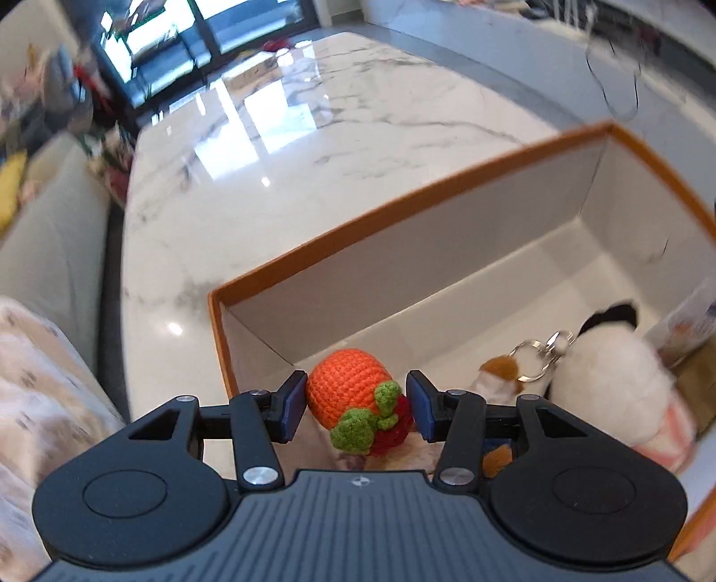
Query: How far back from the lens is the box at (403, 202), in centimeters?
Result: 16.1 cm
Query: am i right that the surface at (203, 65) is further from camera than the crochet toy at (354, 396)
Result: yep
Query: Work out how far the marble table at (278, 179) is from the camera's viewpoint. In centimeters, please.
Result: 36.8 cm
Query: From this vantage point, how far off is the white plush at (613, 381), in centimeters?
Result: 13.8 cm
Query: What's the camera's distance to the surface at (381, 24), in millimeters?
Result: 1704 mm
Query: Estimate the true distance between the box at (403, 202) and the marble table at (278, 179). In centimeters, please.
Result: 25.6 cm
